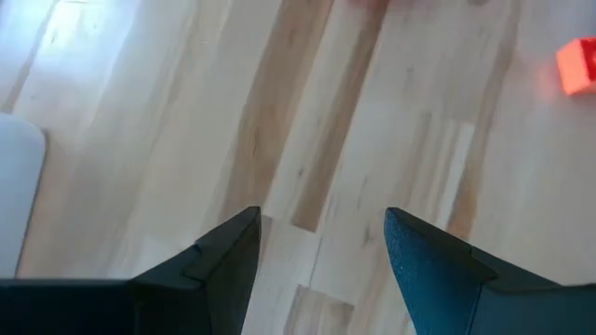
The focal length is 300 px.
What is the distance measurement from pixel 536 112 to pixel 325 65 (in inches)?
6.33

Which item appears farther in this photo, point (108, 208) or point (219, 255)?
point (108, 208)

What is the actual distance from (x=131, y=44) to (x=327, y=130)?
0.660 feet

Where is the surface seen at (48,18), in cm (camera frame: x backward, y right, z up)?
(-29.6, -24.9, 15.1)

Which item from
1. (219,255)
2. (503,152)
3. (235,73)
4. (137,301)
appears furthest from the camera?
(235,73)

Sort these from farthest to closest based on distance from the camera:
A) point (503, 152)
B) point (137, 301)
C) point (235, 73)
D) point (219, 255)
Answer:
point (235, 73), point (503, 152), point (219, 255), point (137, 301)

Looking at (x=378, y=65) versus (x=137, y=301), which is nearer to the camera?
(x=137, y=301)

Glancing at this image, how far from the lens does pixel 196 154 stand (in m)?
0.26

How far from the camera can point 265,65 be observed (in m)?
0.26

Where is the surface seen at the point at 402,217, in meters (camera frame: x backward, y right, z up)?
(-0.096, 0.033, -0.015)

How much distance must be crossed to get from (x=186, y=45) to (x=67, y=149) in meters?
0.15

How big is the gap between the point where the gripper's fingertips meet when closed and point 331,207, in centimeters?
12.8

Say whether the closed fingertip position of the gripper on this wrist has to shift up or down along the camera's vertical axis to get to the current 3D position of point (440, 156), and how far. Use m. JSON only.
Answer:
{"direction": "up", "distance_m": 0.029}

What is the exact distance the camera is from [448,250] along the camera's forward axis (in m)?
0.07

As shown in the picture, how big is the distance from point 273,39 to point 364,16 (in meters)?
0.08

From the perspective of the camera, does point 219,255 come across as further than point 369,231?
No

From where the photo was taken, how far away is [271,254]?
24.1 cm

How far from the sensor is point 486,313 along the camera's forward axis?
5.8 centimetres

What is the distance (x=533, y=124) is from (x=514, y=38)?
0.219 feet

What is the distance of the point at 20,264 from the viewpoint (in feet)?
0.87

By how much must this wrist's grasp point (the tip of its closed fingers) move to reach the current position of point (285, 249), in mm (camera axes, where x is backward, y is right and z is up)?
(-130, -22, -44)

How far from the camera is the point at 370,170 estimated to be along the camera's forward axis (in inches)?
9.22

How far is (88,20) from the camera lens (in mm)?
289

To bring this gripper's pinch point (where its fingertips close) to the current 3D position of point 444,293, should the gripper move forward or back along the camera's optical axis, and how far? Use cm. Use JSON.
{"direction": "back", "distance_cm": 3.9}

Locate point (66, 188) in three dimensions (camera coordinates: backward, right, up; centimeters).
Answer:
(-27.2, -21.3, -1.7)

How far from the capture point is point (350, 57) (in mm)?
244

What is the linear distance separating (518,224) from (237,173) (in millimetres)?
214
